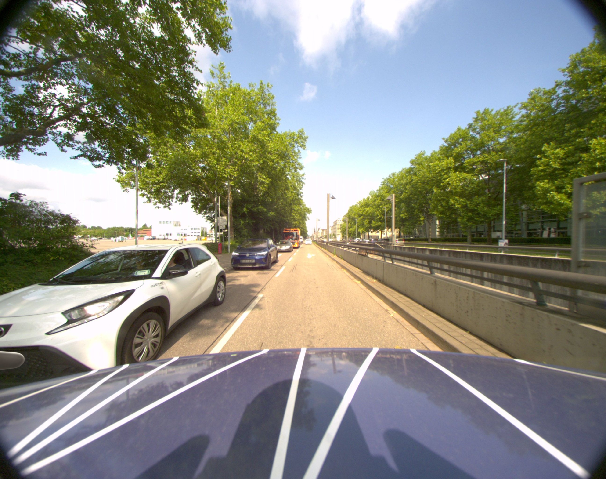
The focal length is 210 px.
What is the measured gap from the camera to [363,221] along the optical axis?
243 ft

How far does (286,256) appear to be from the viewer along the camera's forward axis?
19.6 meters

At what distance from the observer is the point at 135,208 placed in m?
9.85

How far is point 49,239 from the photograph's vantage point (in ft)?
22.2

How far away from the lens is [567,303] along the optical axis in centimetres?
182

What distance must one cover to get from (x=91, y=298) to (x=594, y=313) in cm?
491

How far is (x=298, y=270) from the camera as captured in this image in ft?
36.8

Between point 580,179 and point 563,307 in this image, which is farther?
point 580,179

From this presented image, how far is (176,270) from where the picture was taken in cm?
404

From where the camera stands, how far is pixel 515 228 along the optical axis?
18450mm

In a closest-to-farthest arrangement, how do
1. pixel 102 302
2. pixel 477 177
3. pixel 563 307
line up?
pixel 563 307
pixel 102 302
pixel 477 177

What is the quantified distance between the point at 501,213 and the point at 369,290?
2604 cm

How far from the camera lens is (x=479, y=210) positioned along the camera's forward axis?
84.2 feet

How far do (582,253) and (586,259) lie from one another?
239 mm

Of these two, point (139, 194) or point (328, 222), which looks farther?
point (328, 222)

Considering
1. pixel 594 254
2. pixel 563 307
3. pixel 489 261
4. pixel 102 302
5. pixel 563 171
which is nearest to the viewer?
pixel 563 307

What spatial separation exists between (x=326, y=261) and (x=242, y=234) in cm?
1364

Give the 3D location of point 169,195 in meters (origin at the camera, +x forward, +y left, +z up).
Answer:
(23.92, 15.11, 5.15)

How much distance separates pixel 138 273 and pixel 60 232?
6.25 m

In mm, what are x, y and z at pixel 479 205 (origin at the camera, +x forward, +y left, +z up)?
(24169, -19961, 4077)

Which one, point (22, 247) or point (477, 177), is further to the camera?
point (477, 177)

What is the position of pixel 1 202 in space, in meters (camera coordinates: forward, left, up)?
(6.16, 8.77, 1.14)

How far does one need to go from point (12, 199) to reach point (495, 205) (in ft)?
122
